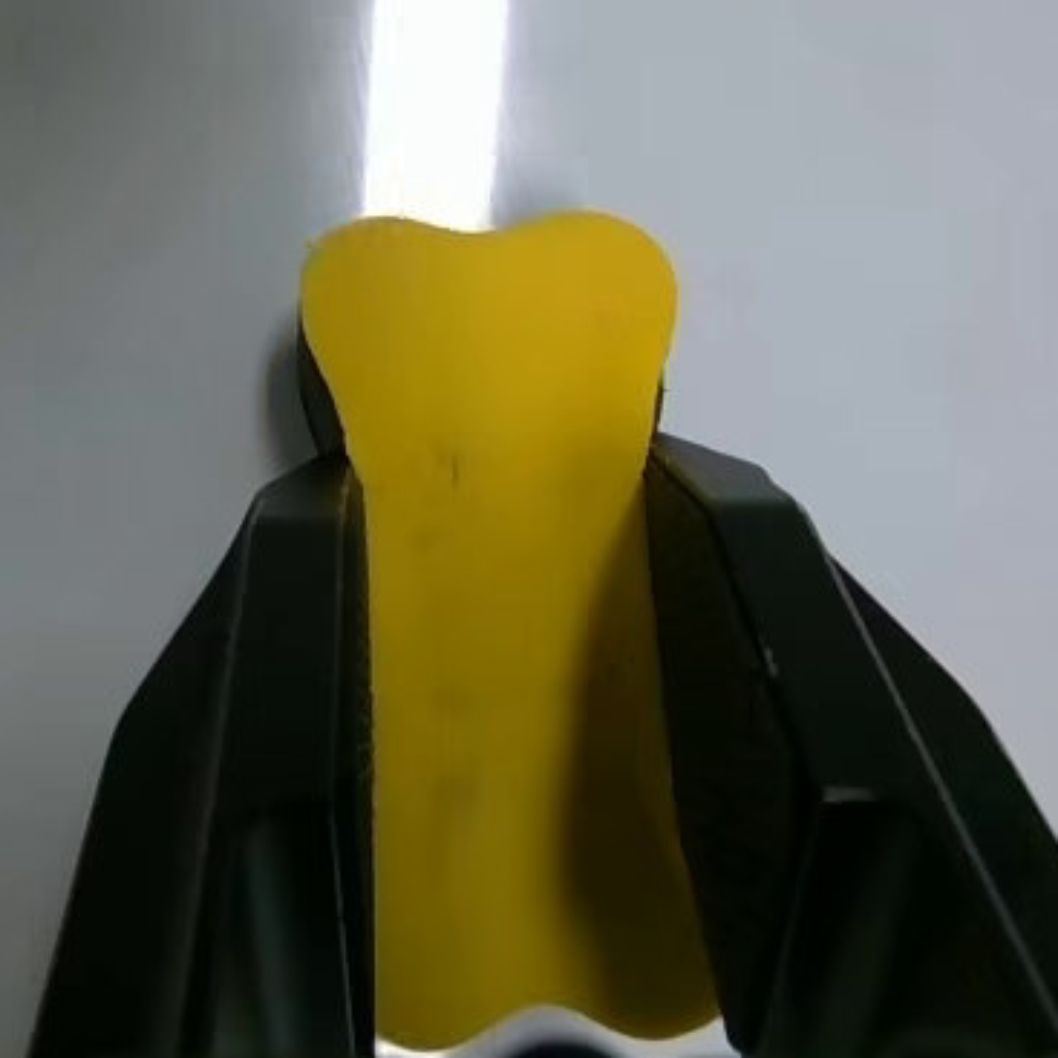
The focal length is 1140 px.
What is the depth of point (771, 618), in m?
0.070
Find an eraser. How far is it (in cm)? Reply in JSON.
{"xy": [503, 560], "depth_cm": 9.1}
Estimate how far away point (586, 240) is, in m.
0.101
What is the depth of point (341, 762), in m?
0.062
